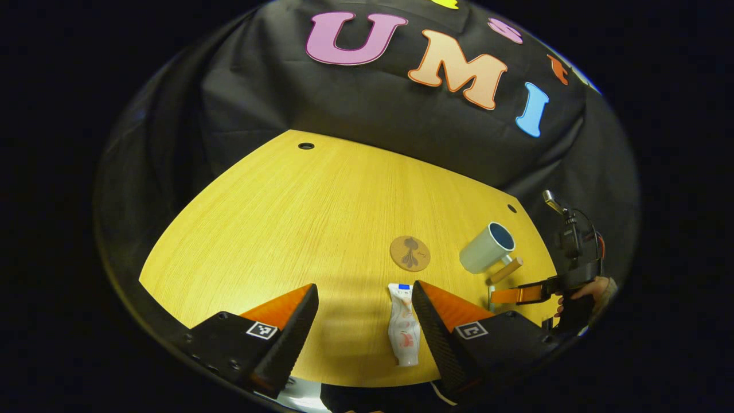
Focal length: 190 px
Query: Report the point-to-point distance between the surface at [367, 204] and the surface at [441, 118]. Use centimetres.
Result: ~44.3 cm.
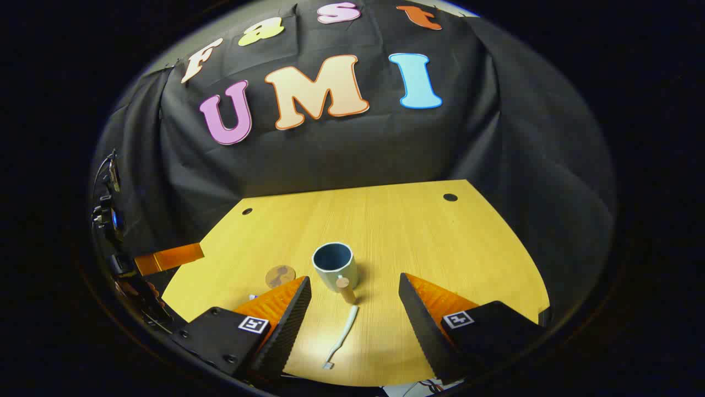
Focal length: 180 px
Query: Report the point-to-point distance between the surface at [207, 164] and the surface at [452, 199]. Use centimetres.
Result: ~110.6 cm.
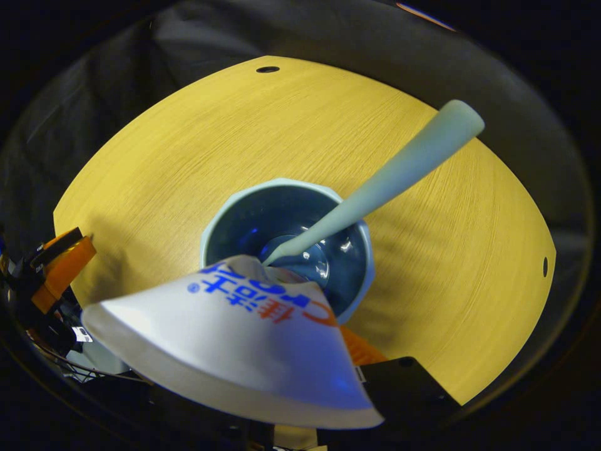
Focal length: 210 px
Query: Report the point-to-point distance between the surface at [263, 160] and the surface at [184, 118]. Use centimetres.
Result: ~19.1 cm.
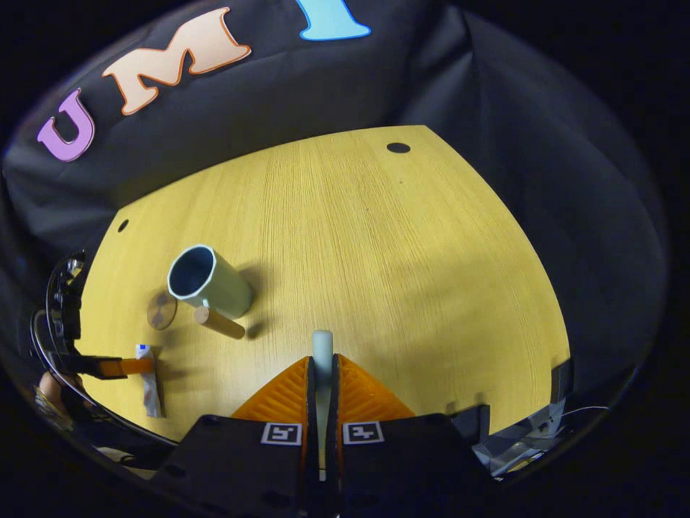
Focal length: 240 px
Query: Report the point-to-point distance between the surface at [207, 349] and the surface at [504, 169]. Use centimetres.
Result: ~93.8 cm.
